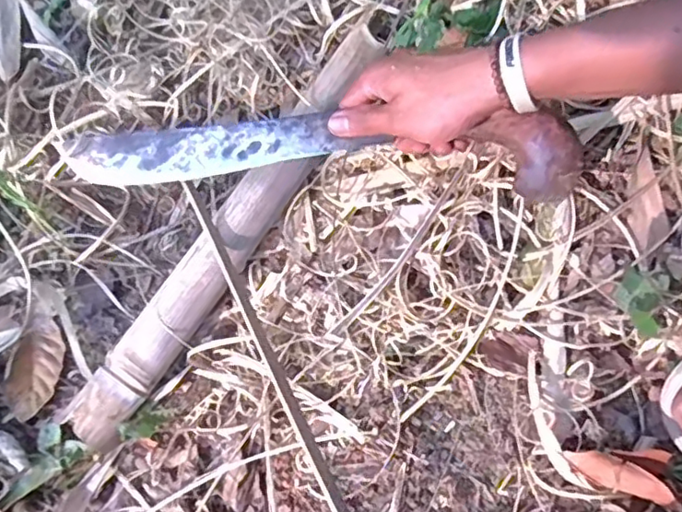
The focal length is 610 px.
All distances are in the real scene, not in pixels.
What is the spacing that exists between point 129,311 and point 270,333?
122 millimetres

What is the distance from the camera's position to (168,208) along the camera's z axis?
52.9 cm

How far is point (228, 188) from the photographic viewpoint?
533mm

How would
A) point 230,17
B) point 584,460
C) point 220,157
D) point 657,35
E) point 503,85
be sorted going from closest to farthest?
point 657,35 < point 503,85 < point 584,460 < point 220,157 < point 230,17

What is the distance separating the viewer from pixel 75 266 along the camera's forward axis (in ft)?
1.654

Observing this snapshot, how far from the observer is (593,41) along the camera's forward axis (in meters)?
0.354

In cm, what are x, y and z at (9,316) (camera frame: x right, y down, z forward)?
(-27.7, 5.0, 50.7)

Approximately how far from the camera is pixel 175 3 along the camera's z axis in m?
0.560

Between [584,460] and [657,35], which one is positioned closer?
[657,35]

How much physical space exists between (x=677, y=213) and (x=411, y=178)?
0.721 ft

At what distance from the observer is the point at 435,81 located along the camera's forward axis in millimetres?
394

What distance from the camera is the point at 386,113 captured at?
41.8 cm

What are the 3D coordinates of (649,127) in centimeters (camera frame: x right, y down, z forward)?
(25.4, -10.6, 50.0)

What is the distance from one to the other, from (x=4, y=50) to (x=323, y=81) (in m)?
0.298

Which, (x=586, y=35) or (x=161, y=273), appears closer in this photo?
(x=586, y=35)

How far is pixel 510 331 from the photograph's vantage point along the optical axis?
48.5cm

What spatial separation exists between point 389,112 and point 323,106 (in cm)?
10.3

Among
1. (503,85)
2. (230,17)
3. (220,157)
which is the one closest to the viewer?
(503,85)

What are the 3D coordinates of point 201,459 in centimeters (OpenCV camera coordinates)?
(-11.0, 16.1, 47.8)

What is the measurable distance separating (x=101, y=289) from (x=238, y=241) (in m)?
0.126

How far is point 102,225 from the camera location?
0.525 meters

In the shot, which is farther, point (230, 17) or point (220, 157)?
point (230, 17)

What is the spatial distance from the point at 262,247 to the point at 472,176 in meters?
0.187
